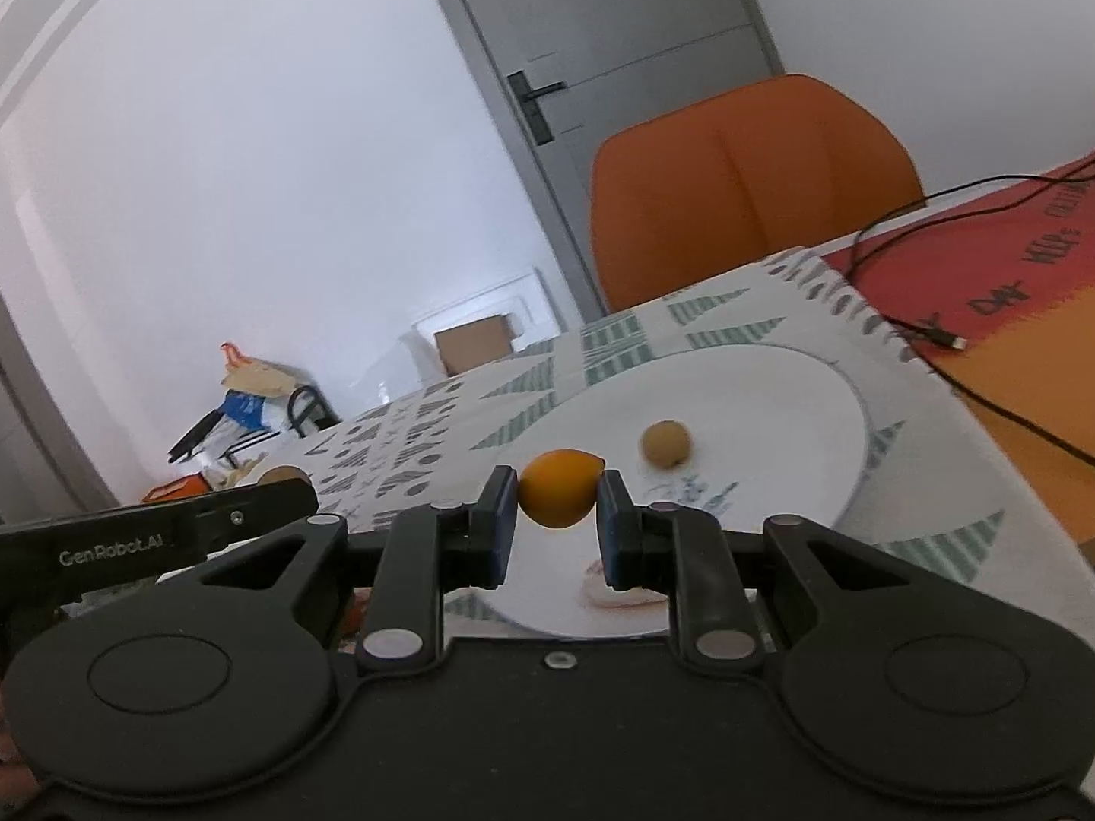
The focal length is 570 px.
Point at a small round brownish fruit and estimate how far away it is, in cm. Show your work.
Pixel: (664, 445)
Endpoints: (643, 455), (688, 433)
Span in the image = √((688 - 643)² + (455 - 433)²) = 50 px
Real span ≈ 2.7 cm
Depth = focal length · real span / span in the image = 570 · 2.7 / 50 = 30.8 cm
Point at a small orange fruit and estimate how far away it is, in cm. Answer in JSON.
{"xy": [559, 482], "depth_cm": 12.5}
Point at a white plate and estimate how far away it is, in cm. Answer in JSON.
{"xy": [774, 420], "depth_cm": 27.9}
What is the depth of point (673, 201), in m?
0.745
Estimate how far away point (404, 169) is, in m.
1.670
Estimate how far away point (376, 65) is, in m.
1.543
